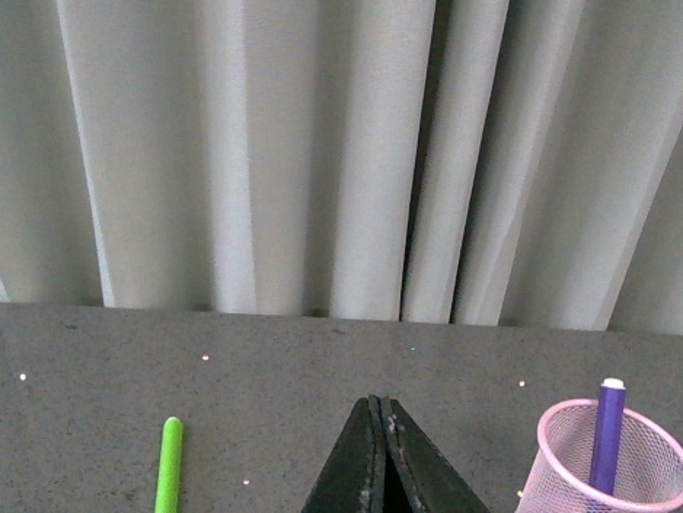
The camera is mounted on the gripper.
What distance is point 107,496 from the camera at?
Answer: About 15.9 in.
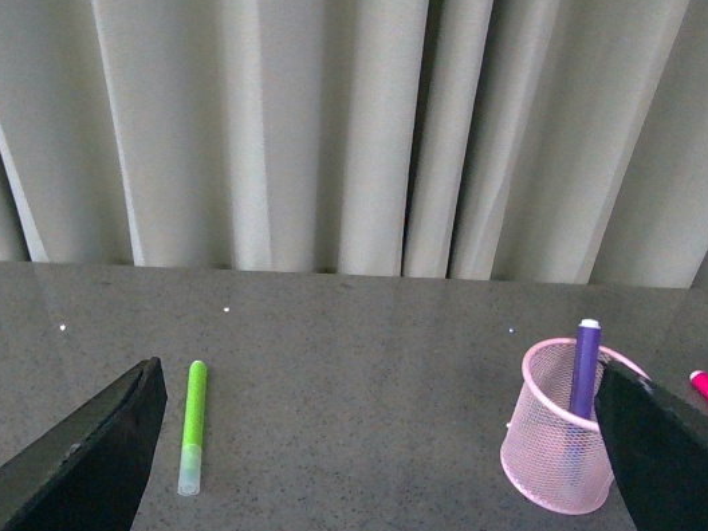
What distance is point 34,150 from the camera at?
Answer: About 22.0 in.
